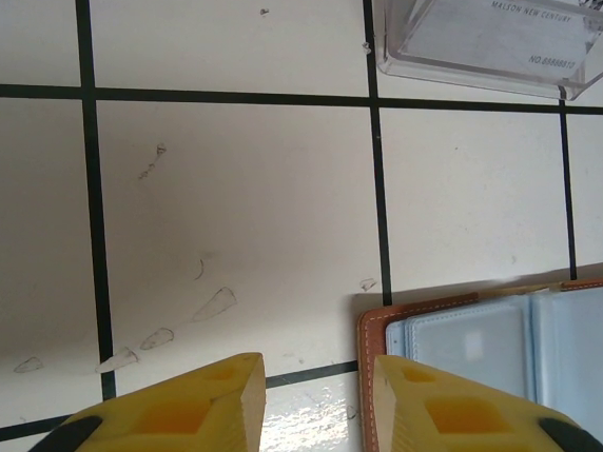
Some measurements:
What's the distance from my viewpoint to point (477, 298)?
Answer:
0.172 m
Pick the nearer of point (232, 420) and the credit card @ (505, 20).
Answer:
point (232, 420)
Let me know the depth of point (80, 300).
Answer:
0.130 m
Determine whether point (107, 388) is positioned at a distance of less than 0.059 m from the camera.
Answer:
no
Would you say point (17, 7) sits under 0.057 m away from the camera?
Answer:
no
